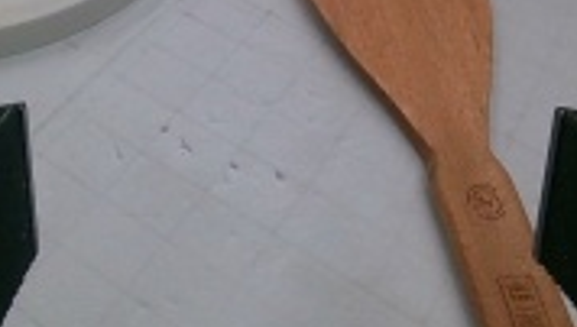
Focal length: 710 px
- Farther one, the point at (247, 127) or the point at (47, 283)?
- The point at (247, 127)
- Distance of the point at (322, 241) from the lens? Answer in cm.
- 20.8 cm
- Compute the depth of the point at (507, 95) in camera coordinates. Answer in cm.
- 25.7 cm
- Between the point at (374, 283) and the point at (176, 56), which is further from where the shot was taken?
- The point at (176, 56)
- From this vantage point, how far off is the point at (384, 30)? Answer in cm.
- 25.5 cm
